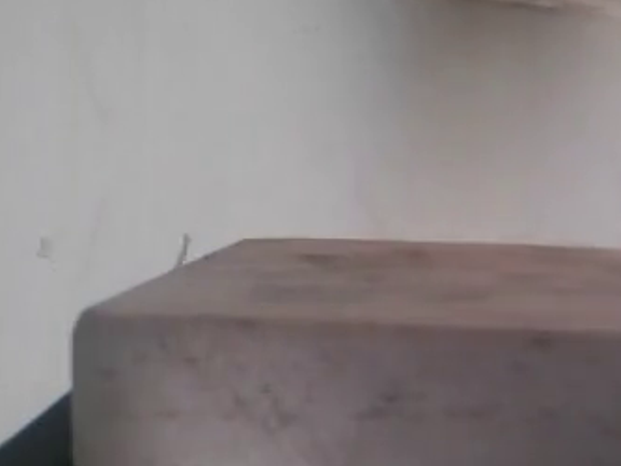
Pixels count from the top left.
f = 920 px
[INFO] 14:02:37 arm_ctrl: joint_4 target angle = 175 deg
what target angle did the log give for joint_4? 175 degrees
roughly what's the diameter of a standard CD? about 12 cm
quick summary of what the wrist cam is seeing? A close-up of a big brownish-pink block with a flat top, in front of a plain pale wall.
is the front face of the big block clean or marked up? marked, with dark smudges
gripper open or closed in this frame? Can't tell, no gripper fingers are clearly visible in this shot.
Check which of the surface at x=47, y=340 and the point at x=386, y=446 is farther from the camera. The surface at x=47, y=340.
